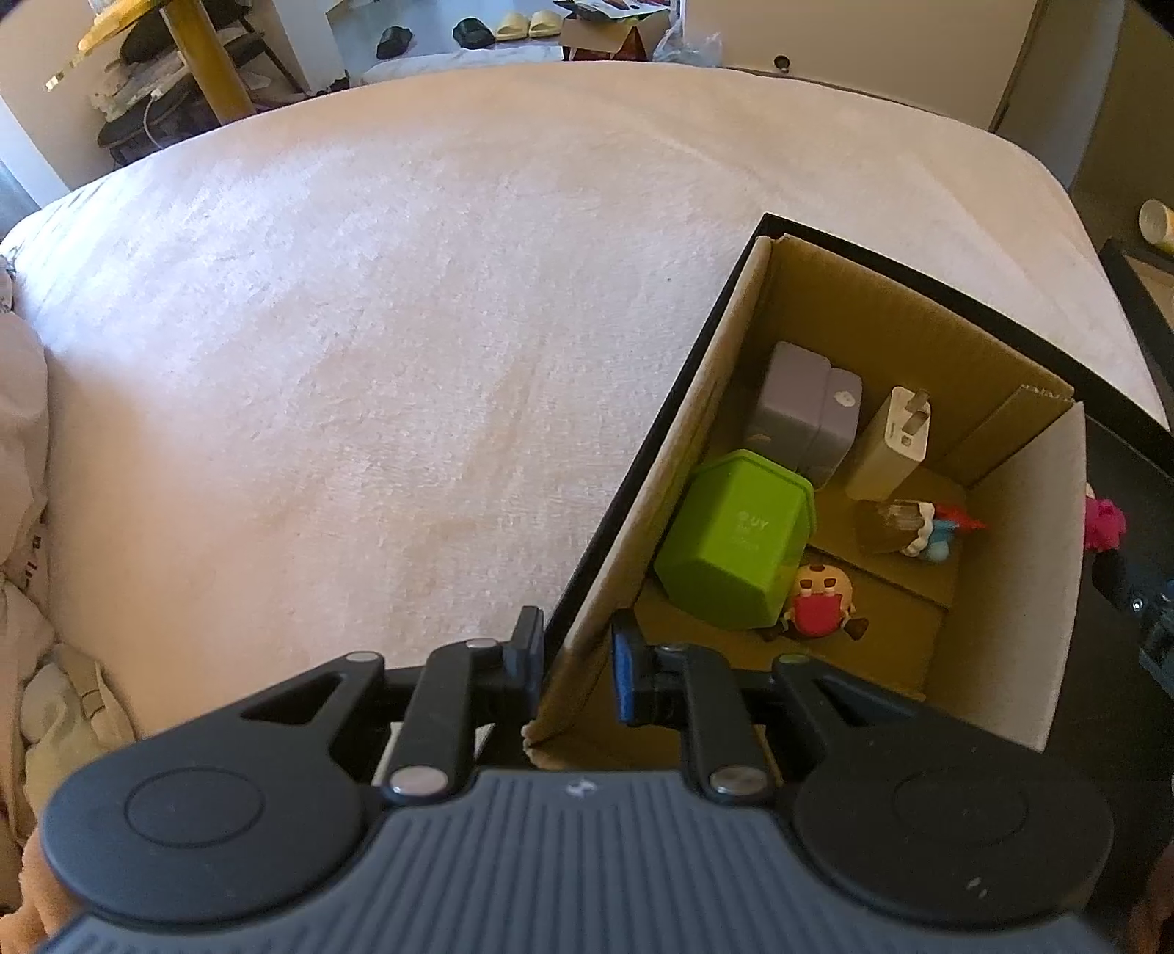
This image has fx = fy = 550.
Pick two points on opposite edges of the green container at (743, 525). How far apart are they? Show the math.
Actual size ≈ 6.0 cm
Edges: (702, 619), (772, 462)
Size in the image = √((772 - 702)² + (619 - 462)²) = 172 px
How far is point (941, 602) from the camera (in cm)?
19.1
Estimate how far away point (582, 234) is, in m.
0.300
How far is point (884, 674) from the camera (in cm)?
18.6
